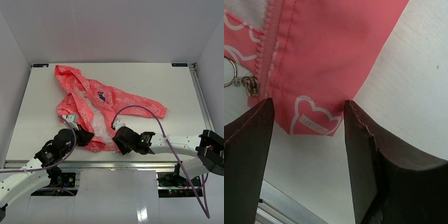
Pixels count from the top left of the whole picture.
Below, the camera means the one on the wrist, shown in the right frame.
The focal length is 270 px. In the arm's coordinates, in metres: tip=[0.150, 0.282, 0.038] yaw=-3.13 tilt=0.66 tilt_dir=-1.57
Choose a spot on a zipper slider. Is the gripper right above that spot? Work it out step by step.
Zipper slider: pixel (251, 85)
Where the gripper would land: (308, 101)
Error right in the picture ≈ -0.036 m
Error up in the picture ≈ 0.006 m
Picture right, in the arm's axes = (cos(yaw), sin(yaw)) = (cos(-3.13), sin(-3.13)) = (-1.000, -0.012)
Picture up, in the arm's axes = (-sin(yaw), cos(yaw)) = (0.012, -1.000)
Move = error right × picture right + error up × picture up = -0.036 × (-1.000, -0.012) + 0.006 × (0.012, -1.000) = (0.036, -0.006) m
Target = tip + move = (0.150, 0.282) + (0.036, -0.006) = (0.186, 0.276) m
Length of the move = √(0.036² + (-0.006)²) = 0.036 m
Lined up (within 0.02 m)? 0.036 ≥ 0.02, so no
